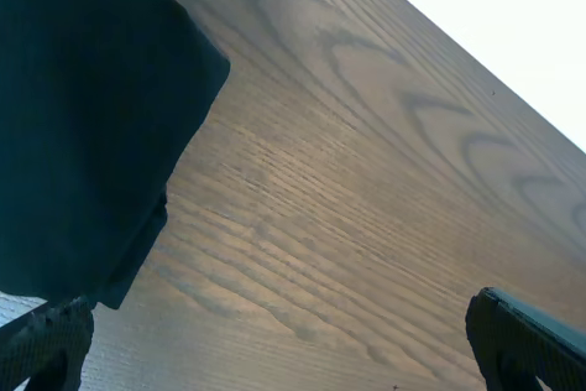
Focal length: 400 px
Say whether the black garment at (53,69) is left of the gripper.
yes
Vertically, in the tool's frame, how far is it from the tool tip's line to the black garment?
0.023 m up
